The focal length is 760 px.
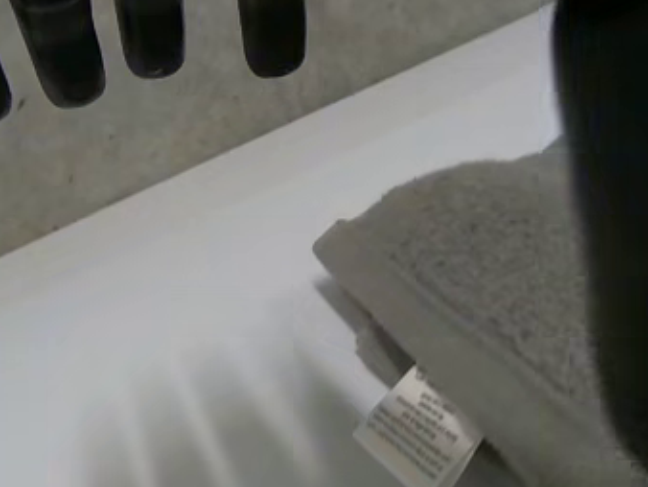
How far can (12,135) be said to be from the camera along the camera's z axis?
1.929ft

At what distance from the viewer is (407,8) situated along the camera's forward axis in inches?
26.70

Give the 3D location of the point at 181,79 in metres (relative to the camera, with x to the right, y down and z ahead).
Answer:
(-0.117, -0.133, 0.625)

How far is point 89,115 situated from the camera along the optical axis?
605 millimetres

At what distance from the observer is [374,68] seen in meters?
0.681

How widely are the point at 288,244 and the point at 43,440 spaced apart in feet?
0.553

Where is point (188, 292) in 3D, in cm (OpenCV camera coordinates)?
(-7.4, 2.7, 40.8)

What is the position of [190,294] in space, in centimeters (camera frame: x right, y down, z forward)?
(-7.2, 2.8, 40.5)

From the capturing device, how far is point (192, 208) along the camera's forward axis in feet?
1.769

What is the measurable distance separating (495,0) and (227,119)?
26.9 cm

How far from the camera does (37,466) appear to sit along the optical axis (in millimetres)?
300

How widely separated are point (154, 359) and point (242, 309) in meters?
0.049

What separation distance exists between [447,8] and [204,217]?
32.4 cm

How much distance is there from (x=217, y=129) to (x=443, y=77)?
0.626 ft

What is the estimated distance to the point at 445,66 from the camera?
65.4 centimetres

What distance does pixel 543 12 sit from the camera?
71.1cm

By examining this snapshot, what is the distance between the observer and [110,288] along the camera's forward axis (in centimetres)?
45.3

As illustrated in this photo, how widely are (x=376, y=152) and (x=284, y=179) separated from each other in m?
0.066
